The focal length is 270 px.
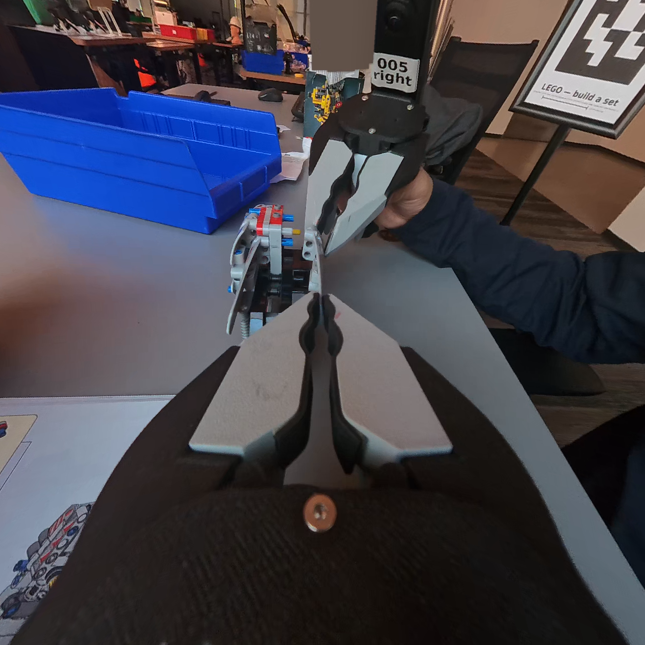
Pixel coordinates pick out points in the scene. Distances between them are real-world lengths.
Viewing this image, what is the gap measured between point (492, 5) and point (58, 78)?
5615mm

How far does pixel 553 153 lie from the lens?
721mm

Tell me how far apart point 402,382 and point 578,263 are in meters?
0.368

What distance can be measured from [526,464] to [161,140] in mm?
399

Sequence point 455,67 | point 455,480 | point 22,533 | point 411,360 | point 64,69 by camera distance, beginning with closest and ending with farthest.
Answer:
point 455,480
point 411,360
point 22,533
point 455,67
point 64,69

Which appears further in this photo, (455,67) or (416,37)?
(455,67)

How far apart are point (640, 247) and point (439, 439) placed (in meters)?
3.180

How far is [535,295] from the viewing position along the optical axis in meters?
0.319

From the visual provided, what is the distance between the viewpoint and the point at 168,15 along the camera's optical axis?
12.198 feet

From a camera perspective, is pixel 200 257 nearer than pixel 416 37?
No

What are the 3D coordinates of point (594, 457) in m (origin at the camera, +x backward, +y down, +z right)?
(-0.238, 0.117, 0.236)

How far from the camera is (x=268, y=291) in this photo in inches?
7.19

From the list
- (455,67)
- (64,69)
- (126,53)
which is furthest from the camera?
(126,53)

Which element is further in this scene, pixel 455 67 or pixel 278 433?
pixel 455 67

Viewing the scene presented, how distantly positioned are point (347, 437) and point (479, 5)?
6762 millimetres

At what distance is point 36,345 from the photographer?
206mm

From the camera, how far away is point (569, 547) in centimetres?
14.9

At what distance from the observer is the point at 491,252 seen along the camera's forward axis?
31.7 cm

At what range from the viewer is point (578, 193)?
2948 mm

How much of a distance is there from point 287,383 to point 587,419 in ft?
4.926

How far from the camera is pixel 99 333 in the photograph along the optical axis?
8.63 inches

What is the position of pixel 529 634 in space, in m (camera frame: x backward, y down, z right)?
(-0.038, 0.043, 0.028)

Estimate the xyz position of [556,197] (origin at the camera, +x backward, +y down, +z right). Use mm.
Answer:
(-2898, -1322, 2476)
